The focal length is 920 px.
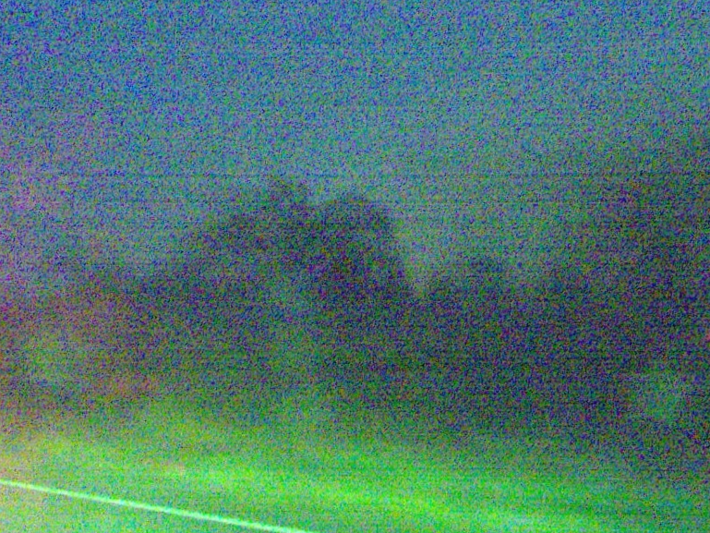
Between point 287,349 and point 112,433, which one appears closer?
point 287,349

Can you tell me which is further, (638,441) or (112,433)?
(112,433)

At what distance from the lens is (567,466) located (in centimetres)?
997

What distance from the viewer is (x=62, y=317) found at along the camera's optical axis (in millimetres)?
15657

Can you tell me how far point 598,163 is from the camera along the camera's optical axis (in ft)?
33.7

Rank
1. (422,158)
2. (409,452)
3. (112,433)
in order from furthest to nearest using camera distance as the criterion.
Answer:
1. (112,433)
2. (422,158)
3. (409,452)

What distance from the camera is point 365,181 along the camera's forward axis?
42.2ft

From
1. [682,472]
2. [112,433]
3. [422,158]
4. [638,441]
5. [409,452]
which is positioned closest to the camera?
[682,472]

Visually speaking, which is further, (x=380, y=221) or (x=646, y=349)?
(x=380, y=221)

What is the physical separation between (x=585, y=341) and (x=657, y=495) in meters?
1.79

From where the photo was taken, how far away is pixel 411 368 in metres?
11.6

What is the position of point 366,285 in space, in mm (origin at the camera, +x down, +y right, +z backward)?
(281, 156, -13114)

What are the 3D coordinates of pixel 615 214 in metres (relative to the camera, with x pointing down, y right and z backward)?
(-0.54, 2.87, -10.25)

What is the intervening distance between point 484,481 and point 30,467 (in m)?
5.98

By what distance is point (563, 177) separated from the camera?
1059cm

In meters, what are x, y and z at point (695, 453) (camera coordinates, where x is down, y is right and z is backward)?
(1.84, 3.47, -9.26)

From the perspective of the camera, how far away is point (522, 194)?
10.8 meters

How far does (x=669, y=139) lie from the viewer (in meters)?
10.3

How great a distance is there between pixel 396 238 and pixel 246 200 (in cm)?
351

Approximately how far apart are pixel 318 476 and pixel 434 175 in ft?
14.0

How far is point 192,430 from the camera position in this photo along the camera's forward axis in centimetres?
1412

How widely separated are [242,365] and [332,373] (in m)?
2.07

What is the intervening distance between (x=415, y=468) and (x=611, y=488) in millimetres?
2437
